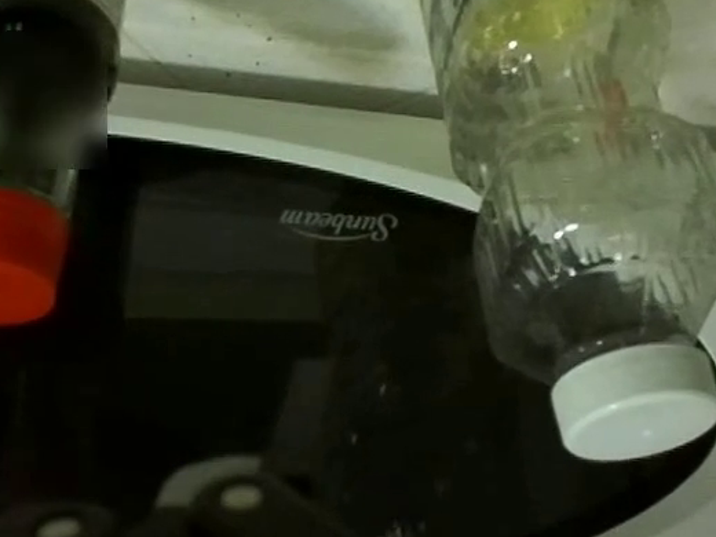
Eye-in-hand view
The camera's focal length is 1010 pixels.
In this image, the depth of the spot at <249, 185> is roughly 16 inches.
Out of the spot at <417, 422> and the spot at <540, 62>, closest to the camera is the spot at <540, 62>.
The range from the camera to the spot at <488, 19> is 11 inches.
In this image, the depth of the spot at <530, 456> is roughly 14 inches.
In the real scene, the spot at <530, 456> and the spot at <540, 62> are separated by 6 inches, point to point.
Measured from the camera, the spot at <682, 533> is 14 inches away.
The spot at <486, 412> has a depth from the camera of 15 inches.
